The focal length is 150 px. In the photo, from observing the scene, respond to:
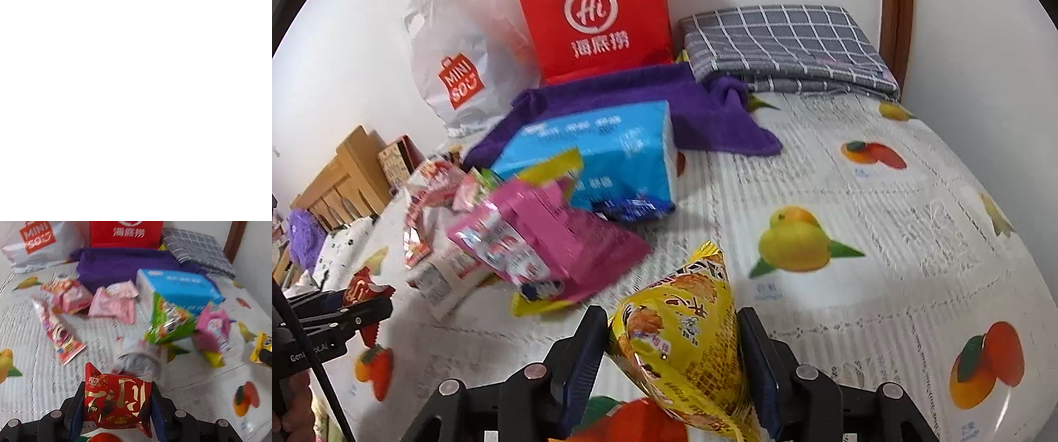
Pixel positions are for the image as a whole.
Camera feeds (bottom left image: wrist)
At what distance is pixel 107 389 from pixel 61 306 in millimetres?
191

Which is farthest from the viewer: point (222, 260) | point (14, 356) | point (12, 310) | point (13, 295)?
point (222, 260)

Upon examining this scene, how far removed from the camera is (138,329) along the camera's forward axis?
9.34 inches

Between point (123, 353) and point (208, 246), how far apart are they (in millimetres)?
654

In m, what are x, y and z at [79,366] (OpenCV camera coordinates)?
(-0.071, 0.044, 0.176)

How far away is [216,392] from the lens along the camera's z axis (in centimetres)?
18.1

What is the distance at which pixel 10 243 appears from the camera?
0.253 metres

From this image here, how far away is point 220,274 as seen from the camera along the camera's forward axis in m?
0.498

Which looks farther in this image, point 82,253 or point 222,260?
point 222,260

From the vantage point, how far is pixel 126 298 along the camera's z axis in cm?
25.6

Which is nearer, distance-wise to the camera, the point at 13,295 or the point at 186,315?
the point at 186,315

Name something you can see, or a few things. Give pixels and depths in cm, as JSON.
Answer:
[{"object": "fruit-print tablecloth", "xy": [23, 329], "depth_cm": 20.2}, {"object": "red snack packet", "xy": [118, 401], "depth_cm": 8.3}]

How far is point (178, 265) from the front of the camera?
1.431 ft

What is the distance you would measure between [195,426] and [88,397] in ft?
0.213

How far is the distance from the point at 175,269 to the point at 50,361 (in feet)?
1.356

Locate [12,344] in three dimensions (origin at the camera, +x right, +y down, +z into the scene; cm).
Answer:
(-19.6, 1.5, 17.9)

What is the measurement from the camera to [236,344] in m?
0.254

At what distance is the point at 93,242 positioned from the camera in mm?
391
